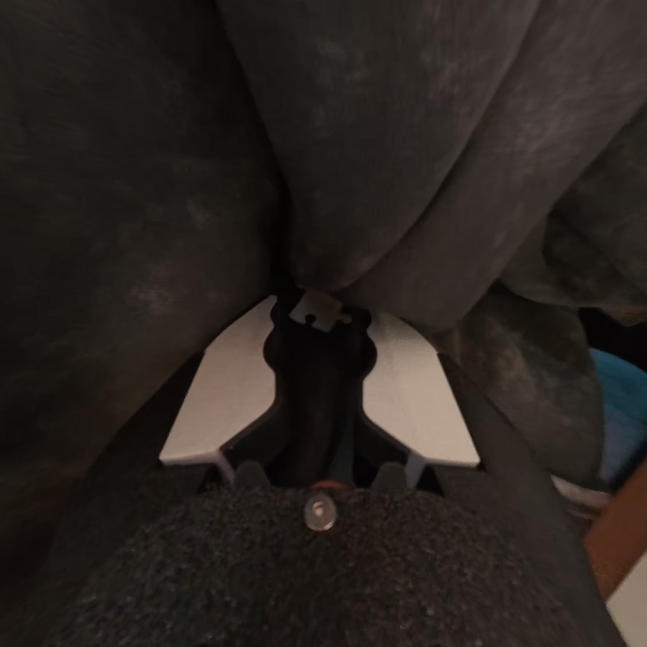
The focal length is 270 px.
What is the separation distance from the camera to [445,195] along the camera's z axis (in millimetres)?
66

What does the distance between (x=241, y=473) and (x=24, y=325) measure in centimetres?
5.9

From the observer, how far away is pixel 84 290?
0.07m

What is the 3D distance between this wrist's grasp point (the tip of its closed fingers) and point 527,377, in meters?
0.15

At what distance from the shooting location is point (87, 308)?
2.67 inches

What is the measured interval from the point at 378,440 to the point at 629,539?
0.556 feet

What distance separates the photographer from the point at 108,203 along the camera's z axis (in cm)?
6.1

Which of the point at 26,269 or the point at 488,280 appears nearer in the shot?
the point at 26,269

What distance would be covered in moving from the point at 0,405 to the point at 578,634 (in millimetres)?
116

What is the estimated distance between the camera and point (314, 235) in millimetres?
79

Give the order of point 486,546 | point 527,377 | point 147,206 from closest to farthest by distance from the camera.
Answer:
point 486,546 < point 147,206 < point 527,377

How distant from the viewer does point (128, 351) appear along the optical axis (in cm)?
7.9

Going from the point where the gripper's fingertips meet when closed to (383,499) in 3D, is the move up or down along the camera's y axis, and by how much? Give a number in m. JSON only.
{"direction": "down", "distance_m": 0.043}

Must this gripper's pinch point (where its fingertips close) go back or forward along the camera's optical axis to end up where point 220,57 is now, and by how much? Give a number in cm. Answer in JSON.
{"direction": "back", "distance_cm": 8.1}

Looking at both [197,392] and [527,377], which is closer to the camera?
[197,392]

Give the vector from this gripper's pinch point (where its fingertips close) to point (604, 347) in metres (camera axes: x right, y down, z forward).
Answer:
(0.408, 0.045, 0.251)

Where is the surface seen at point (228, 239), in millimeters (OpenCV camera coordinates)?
(-31, -27, 88)

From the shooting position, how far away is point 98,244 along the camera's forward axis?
0.06 meters

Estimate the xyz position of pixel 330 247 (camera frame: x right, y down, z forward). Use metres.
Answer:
(0.002, -0.022, 0.079)

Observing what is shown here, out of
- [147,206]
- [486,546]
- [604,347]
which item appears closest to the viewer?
[486,546]

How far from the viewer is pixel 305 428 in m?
0.14

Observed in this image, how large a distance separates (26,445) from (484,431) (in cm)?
11.7

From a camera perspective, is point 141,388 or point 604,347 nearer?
point 141,388

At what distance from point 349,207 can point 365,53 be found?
0.089 ft

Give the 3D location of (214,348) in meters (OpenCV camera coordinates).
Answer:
(-0.037, 0.008, 0.093)

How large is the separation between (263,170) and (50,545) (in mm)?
131

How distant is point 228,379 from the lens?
0.08 m
